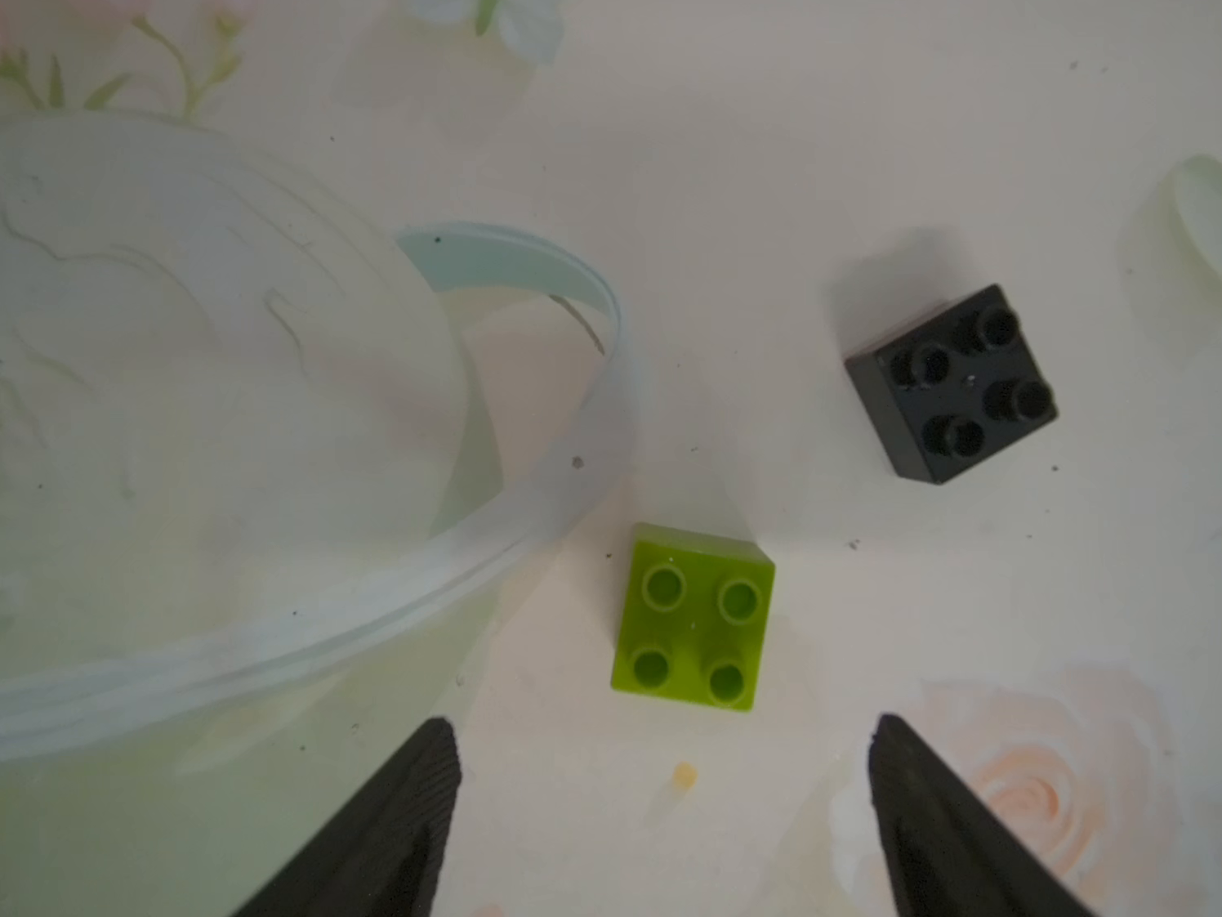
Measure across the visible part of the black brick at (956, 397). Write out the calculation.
Physical size: about 3.3 cm
Endpoints: (919, 321), (987, 459)
Apparent size = sqrt((987 - 919)^2 + (459 - 321)^2) = 154 px
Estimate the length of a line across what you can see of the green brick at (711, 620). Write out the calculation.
Physical size: about 3.3 cm
Endpoints: (623, 606), (765, 630)
Apparent size = sqrt((765 - 623)^2 + (630 - 606)^2) = 144 px
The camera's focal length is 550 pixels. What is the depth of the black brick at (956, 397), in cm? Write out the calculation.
Distance from the camera = focal length * physical size / apparent size = 550 * 3.3 / 154 = 11.8 cm
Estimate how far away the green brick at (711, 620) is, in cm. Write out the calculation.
Distance from the camera = focal length * physical size / apparent size = 550 * 3.3 / 144 = 12.6 cm
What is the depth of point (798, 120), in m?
0.143
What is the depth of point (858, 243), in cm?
14.5
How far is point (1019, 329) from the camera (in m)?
0.123
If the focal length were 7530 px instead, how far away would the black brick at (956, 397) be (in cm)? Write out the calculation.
Distance from the camera = focal length * physical size / apparent size = 7530 * 3.3 / 154 = 161.4 cm
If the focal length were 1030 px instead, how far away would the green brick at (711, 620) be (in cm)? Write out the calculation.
Distance from the camera = focal length * physical size / apparent size = 1030 * 3.3 / 144 = 23.6 cm
